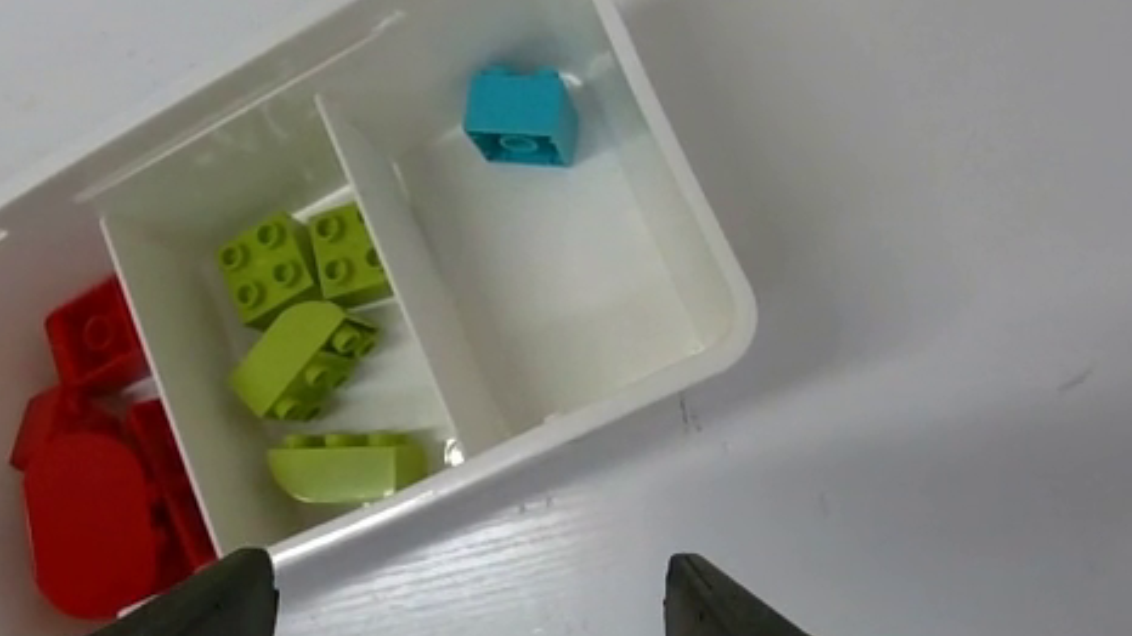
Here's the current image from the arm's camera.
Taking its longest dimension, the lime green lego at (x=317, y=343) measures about 4.7 centimeters.
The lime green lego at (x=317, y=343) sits 32.5 centimeters from the camera.
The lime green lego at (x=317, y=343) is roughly 3.1 centimeters across.
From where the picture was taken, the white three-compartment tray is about 33.9 centimeters away.
